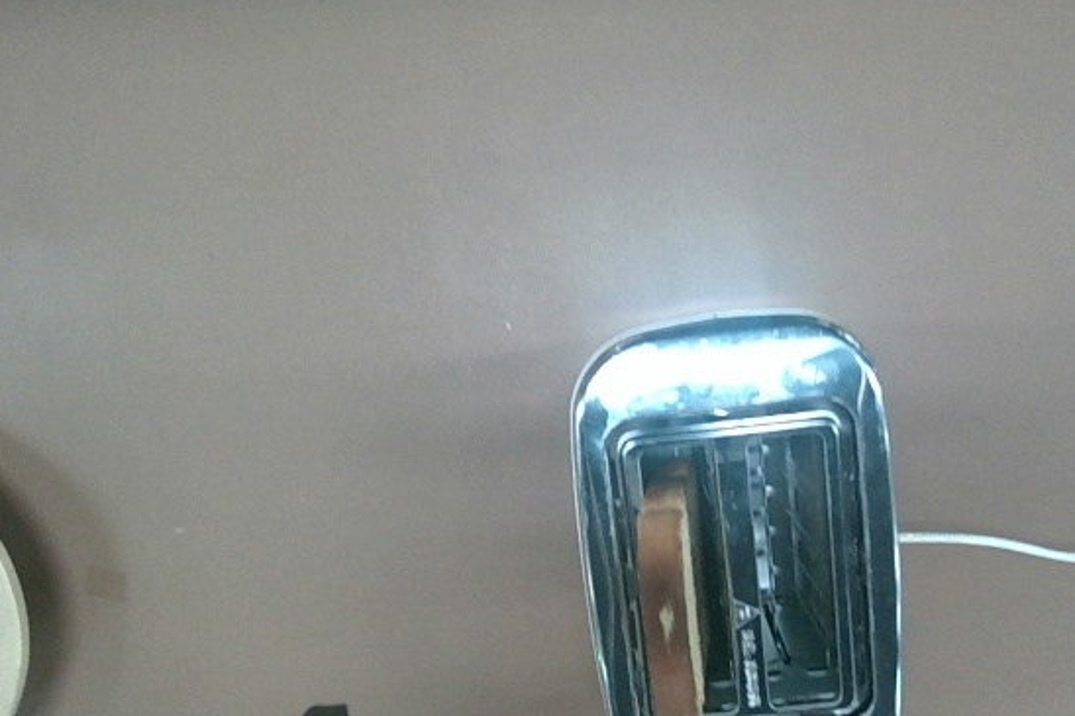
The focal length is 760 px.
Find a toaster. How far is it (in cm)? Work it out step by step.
Location: (736, 381)
Opposite edges: (583, 572), (897, 546)
Apparent span = √((897 - 583)² + (572 - 546)²) = 315 px
Physical span ≈ 15.6 cm
Depth = focal length · physical span / apparent span = 760 · 15.6 / 315 = 37.6 cm
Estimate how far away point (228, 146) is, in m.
0.52
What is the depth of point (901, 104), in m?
0.51
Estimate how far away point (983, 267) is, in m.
0.52
